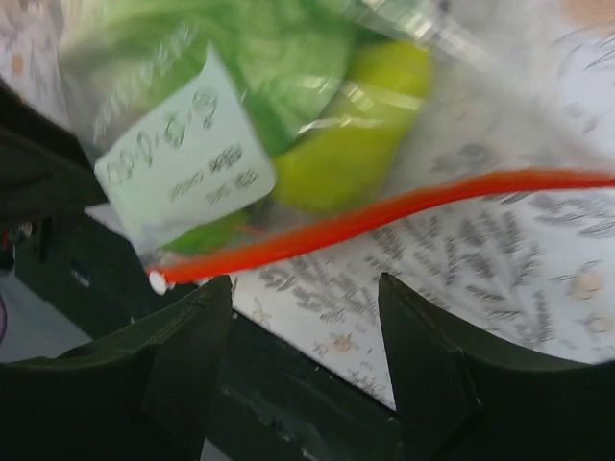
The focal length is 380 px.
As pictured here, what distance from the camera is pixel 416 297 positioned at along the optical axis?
0.378 ft

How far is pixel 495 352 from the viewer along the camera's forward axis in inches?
2.88

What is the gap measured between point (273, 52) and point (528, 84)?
0.382 feet

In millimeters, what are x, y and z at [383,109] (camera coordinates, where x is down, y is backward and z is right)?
(-47, -142, 29)

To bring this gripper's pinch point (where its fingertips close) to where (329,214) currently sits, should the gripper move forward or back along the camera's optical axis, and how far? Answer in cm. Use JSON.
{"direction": "forward", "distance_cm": 2.5}

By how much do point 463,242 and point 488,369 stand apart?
14.2 cm

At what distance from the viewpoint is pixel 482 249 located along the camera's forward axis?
0.19 m

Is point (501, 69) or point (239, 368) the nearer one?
point (501, 69)

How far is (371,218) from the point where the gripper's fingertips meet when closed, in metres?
0.07

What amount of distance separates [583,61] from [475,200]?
71mm

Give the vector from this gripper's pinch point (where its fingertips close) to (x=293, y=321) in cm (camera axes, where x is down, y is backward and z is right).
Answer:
(3.8, -9.8, -0.8)

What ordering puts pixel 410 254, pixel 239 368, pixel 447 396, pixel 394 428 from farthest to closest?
pixel 239 368, pixel 394 428, pixel 410 254, pixel 447 396

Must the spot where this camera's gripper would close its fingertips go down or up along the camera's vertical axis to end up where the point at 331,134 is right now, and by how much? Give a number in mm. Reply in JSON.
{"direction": "up", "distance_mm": 57}

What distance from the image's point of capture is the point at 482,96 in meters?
0.18

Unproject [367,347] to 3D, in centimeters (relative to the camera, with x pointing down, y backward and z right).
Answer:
(6.7, -22.5, 3.6)

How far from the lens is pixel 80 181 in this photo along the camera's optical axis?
0.22 metres

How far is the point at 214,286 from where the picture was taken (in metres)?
0.13

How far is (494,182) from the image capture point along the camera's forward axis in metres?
0.18

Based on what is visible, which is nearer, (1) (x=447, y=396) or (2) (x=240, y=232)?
(1) (x=447, y=396)

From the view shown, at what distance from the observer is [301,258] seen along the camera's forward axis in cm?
23.7

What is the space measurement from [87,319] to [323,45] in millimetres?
355

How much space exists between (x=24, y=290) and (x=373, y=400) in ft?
1.34

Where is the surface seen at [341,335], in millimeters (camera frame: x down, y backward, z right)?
(62, -232, 21)

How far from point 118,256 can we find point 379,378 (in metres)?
0.24

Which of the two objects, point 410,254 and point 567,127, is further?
point 410,254

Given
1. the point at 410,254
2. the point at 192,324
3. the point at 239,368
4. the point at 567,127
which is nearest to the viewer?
the point at 192,324

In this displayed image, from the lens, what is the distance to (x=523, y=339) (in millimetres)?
184
